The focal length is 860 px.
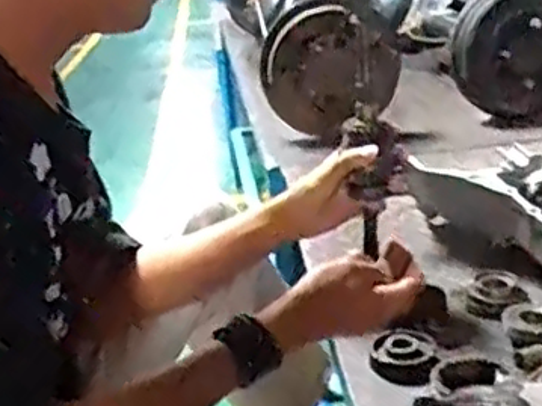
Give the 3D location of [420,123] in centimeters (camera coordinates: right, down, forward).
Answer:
(32.4, -17.3, 184.8)

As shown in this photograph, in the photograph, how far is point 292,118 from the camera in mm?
1668

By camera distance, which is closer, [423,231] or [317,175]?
[317,175]

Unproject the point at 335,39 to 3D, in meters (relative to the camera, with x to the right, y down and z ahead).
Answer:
(0.120, -0.302, 1.588)

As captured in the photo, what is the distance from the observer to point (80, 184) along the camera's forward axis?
0.83 metres

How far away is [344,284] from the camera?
72.7 cm

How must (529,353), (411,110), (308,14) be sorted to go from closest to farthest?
(529,353), (308,14), (411,110)

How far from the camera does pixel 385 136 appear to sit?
3.214 feet

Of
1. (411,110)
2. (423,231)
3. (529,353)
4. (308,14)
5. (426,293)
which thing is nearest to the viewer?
(529,353)

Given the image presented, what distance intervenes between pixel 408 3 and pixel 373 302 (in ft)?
5.45

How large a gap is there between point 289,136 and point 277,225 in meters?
0.69

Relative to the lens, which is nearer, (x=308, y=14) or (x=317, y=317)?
(x=317, y=317)

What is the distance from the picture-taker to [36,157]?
76.6cm

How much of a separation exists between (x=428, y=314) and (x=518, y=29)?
907 mm

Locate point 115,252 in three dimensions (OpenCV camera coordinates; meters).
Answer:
(-0.160, 0.051, 0.898)

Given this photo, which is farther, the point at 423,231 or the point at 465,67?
the point at 465,67

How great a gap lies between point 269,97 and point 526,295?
0.84 m

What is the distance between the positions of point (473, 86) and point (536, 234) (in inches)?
30.11

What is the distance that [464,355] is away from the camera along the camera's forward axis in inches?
33.84

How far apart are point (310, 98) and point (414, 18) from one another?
73.5 centimetres

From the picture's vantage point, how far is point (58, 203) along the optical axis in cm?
80.0

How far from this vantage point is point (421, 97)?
184.3 centimetres

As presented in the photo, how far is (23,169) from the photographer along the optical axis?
765 mm
